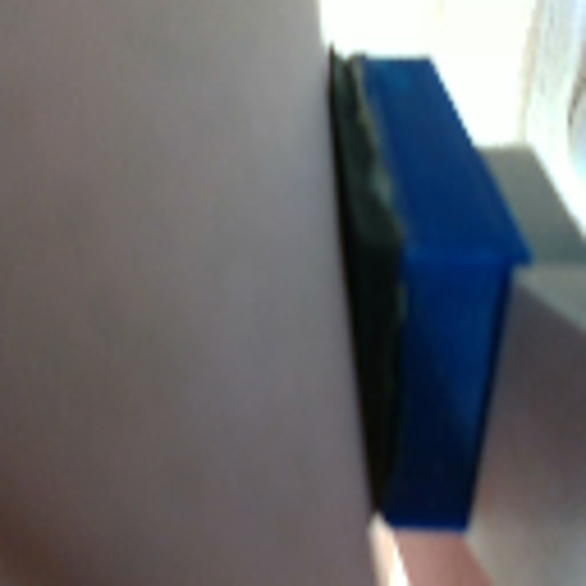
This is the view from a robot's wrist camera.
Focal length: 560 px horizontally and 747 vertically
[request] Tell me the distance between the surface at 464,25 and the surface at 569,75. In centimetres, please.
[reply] 11.7 cm
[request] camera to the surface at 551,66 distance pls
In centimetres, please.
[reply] 57.2 cm
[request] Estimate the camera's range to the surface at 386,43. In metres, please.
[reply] 0.563 m
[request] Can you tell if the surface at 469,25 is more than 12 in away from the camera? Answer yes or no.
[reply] yes
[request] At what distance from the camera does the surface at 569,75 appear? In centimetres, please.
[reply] 57.6 cm
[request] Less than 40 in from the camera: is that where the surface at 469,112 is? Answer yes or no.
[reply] yes
